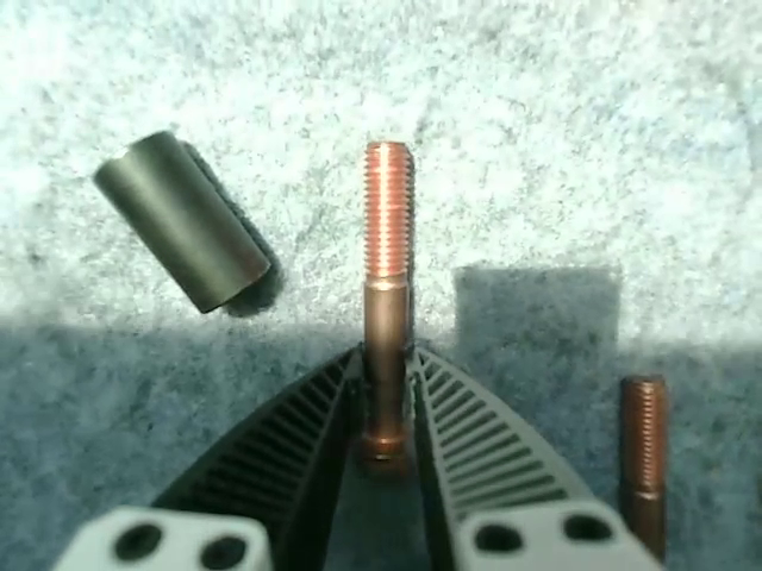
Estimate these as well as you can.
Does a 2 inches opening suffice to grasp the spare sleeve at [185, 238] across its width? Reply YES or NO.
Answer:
YES.
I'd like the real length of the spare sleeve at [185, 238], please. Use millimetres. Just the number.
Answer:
34
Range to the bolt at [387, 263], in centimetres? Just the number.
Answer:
11.8
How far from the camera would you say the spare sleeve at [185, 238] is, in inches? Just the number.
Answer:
4.2
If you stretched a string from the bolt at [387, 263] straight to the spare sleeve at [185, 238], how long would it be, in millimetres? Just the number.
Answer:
42
